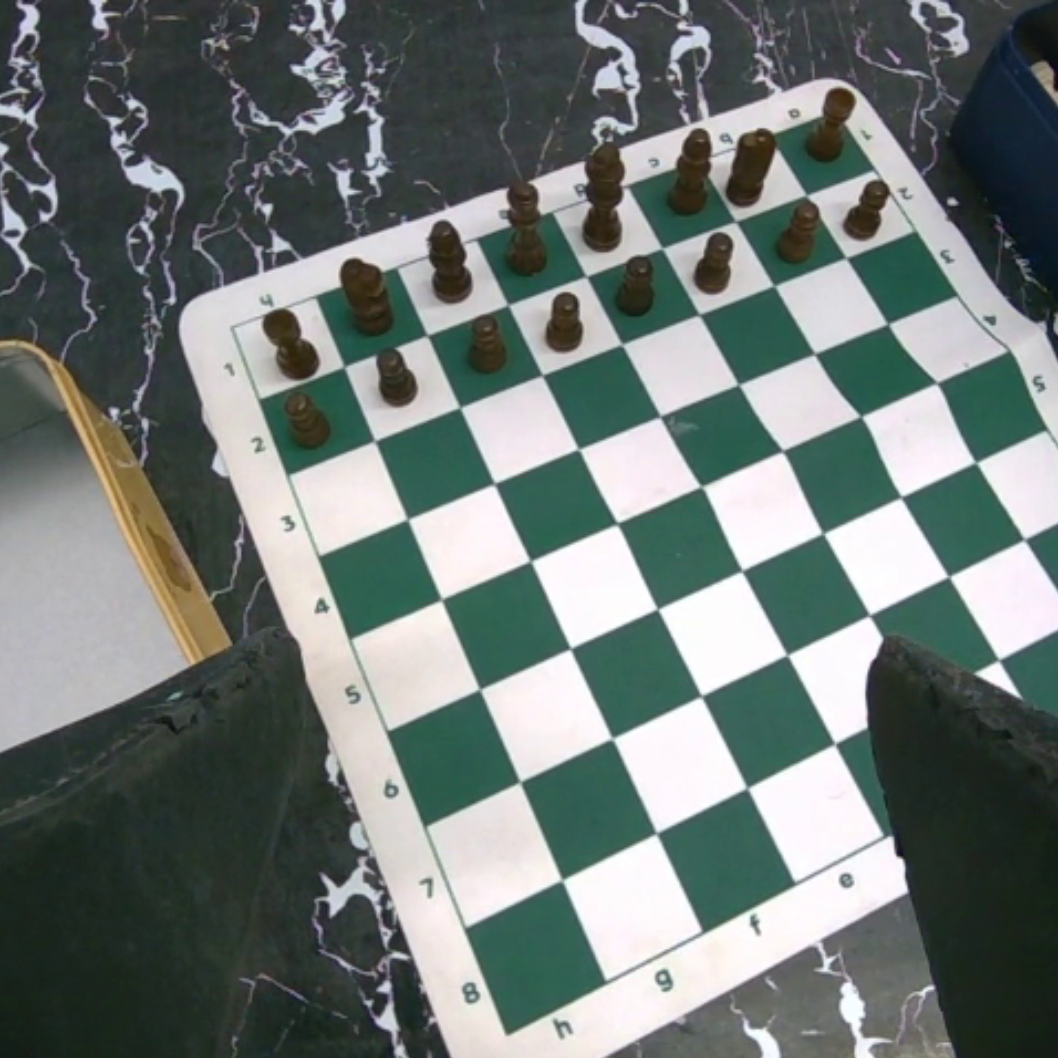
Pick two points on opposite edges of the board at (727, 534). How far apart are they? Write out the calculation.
True size ≈ 28.4 cm
Edge pixels: (618, 249), (871, 909)
Apparent size = √((871 - 618)² + (909 - 249)²) = 707 px
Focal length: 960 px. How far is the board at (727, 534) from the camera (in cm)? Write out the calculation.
Distance from the camera = focal length · true size / apparent size = 960 · 28.4 / 707 = 38.6 cm
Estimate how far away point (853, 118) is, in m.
0.45
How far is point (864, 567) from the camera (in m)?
0.38
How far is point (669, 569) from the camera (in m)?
0.37
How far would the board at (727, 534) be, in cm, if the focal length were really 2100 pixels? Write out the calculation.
Distance from the camera = focal length · true size / apparent size = 2100 · 28.4 / 707 = 84.4 cm
